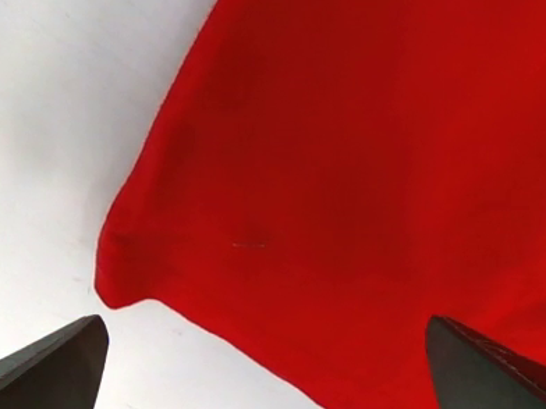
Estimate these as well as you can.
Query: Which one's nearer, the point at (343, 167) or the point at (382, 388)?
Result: The point at (343, 167)
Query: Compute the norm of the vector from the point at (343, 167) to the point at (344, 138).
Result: 0.4 inches
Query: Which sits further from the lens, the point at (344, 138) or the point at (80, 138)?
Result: The point at (80, 138)
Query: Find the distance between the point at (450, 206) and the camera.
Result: 5.8 inches
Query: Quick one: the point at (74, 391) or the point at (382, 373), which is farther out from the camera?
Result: The point at (382, 373)
